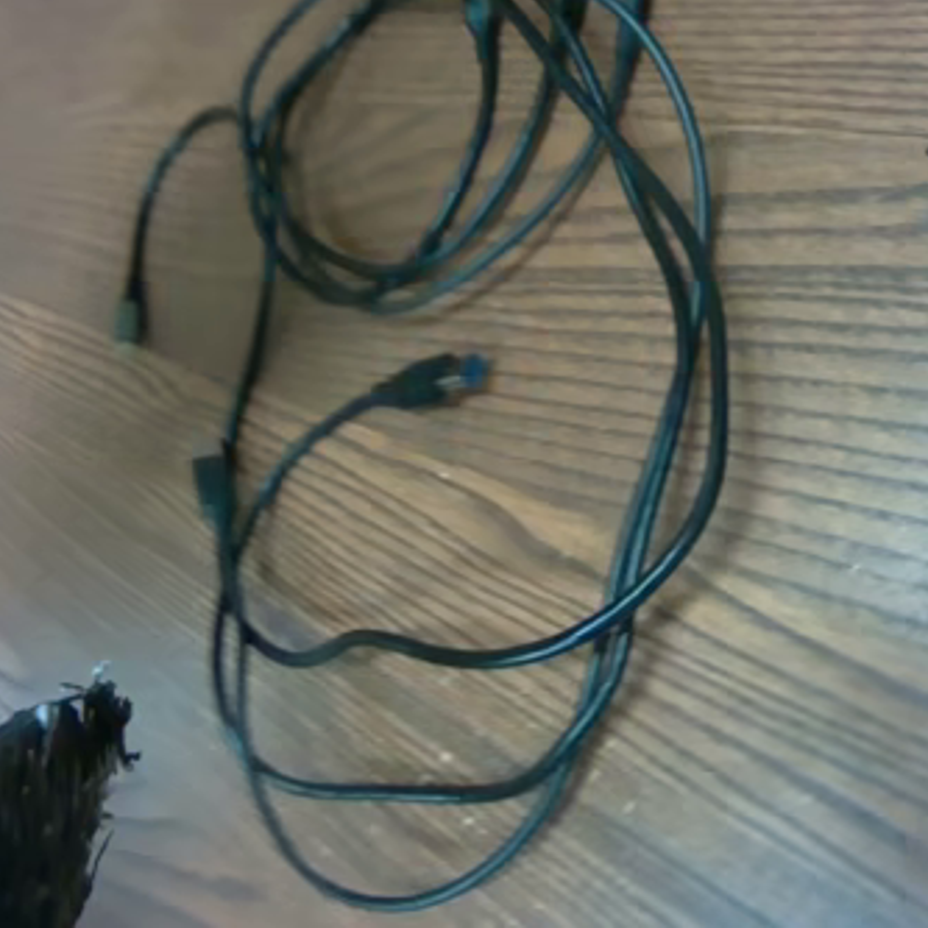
Question: Is the black plug located at (447, 374) on the gripper's line, within 0.02 m?
Answer: nope

Question: Tell me whether the jaws would still fall short of the black plug located at (447, 374) once pushed 0.1 m along their axis.
Answer: yep

